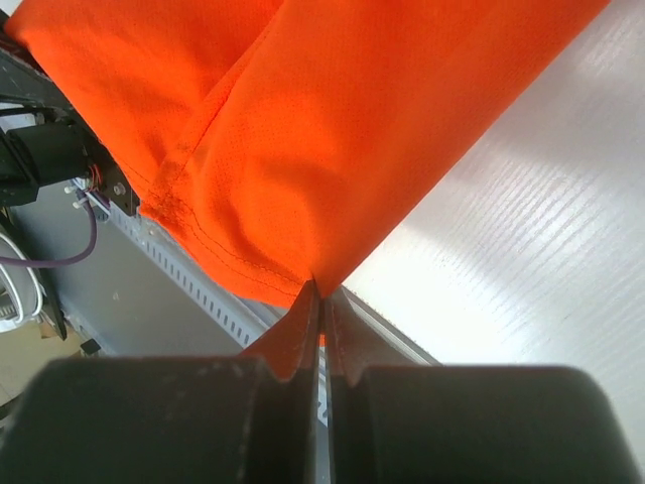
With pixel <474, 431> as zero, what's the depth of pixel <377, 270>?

Something like 24.3 cm.

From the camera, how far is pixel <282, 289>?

Pixel <282, 289> sits about 15.5 cm away.

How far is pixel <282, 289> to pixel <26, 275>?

They're about 73.0 cm apart.

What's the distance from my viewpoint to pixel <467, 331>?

25.0 cm.

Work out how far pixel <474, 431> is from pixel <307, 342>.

Around 6.0 cm, point to point.

